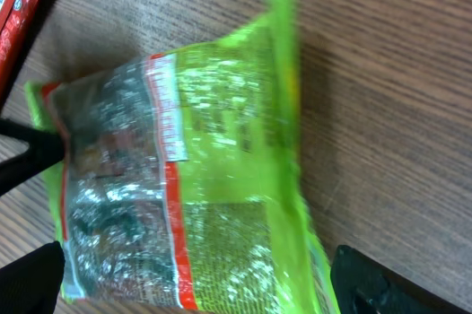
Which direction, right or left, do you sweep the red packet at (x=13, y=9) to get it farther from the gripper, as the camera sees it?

left

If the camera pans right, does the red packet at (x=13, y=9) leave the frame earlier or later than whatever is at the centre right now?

earlier

